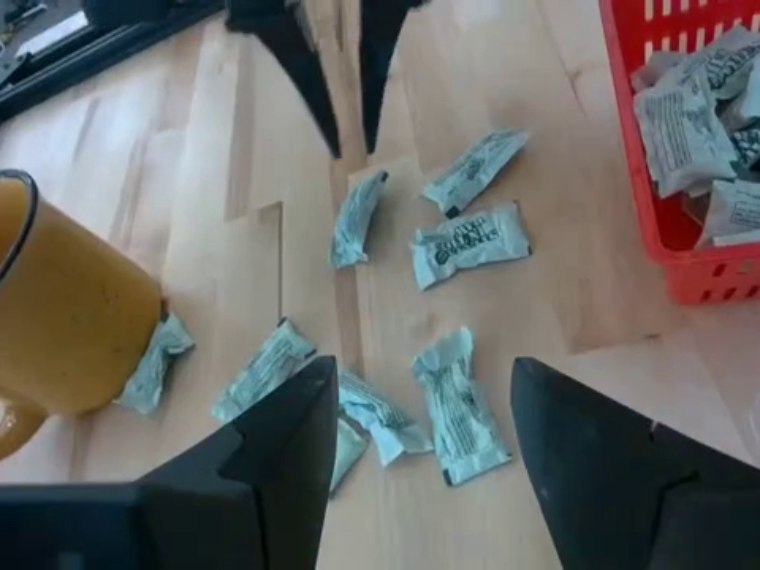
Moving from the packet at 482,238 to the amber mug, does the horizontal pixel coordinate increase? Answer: No.
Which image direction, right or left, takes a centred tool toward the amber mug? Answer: Left.
